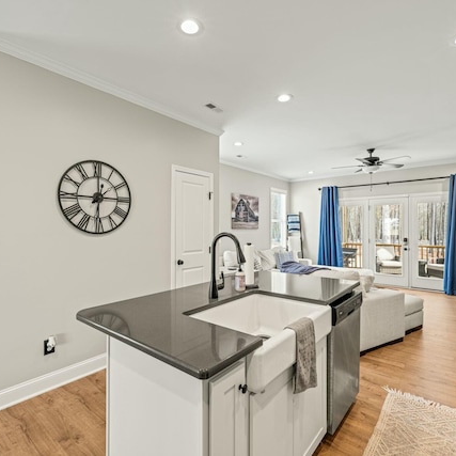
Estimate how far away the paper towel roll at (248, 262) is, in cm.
195.9
